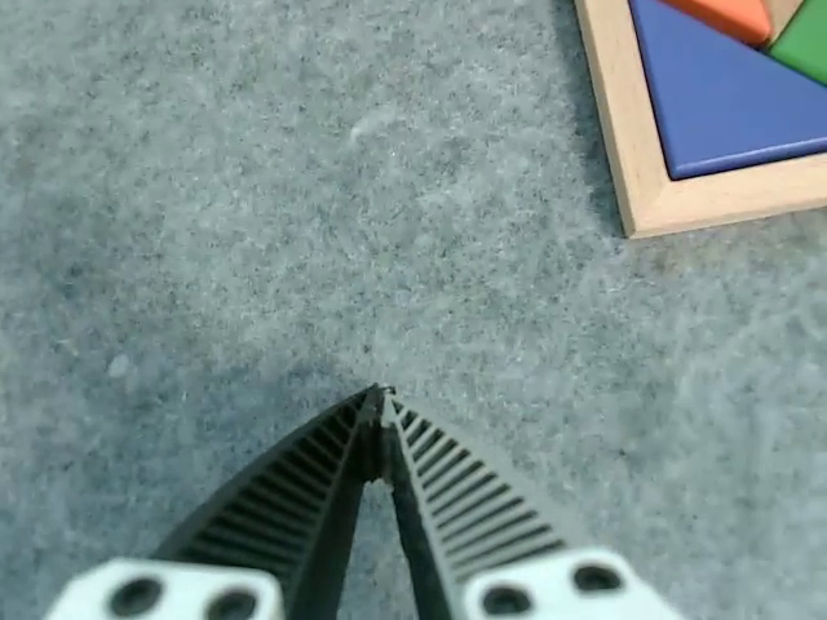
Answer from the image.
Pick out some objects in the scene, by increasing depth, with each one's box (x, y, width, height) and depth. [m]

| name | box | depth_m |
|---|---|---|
| green block | [769, 0, 58, 85] | 0.130 |
| wooden puzzle tray | [575, 0, 252, 238] | 0.132 |
| blue triangle block | [629, 0, 198, 180] | 0.132 |

